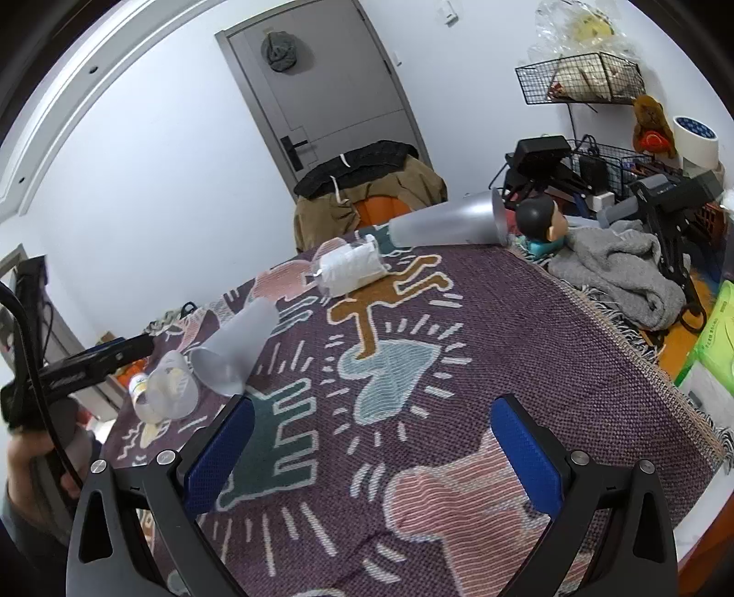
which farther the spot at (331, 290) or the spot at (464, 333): the spot at (331, 290)
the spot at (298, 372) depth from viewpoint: 32.8 centimetres
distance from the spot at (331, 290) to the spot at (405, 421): 23.4 centimetres
